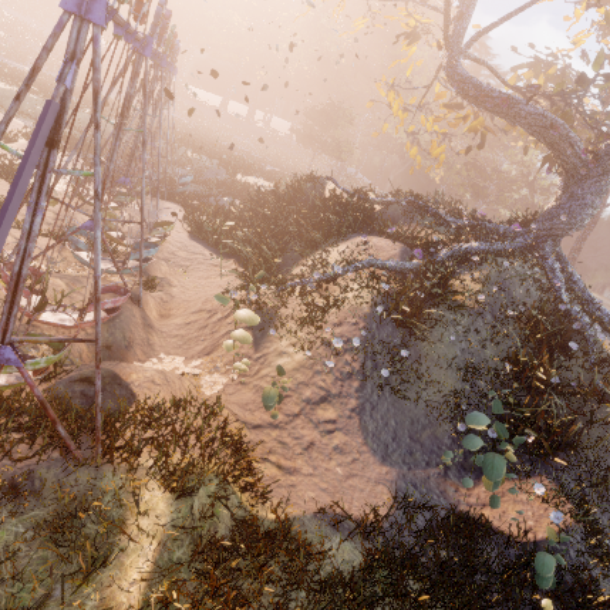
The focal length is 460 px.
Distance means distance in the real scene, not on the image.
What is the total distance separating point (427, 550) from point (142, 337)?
8.17 metres

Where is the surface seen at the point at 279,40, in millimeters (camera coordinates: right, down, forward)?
(-3951, -43230, 72059)

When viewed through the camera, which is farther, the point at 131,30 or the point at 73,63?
the point at 131,30

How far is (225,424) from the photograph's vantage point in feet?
29.9

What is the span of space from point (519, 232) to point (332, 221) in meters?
7.80

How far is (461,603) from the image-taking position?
23.4 ft

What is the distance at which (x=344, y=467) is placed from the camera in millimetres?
10032

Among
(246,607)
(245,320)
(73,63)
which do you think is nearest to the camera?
(73,63)

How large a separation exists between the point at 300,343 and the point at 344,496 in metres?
4.14

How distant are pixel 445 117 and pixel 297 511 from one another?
3023 centimetres

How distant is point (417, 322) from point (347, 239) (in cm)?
530

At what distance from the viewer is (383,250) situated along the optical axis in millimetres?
16063

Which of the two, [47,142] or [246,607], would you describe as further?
[246,607]

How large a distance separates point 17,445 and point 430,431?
849cm

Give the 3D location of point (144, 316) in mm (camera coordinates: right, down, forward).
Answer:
(-4173, 248, 12698)

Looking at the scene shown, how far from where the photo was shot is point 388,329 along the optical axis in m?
12.9

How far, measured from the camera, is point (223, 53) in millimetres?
71405

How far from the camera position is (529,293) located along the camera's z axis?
577 inches

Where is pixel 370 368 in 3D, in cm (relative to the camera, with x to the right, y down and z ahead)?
(177, 164, 1195)

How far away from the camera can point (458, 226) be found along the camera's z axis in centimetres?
1866

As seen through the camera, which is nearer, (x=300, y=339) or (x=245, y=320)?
(x=245, y=320)

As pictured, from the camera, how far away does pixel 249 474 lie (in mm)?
9023

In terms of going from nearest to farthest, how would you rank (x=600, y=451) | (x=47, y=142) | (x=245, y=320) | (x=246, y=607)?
(x=47, y=142) → (x=246, y=607) → (x=245, y=320) → (x=600, y=451)
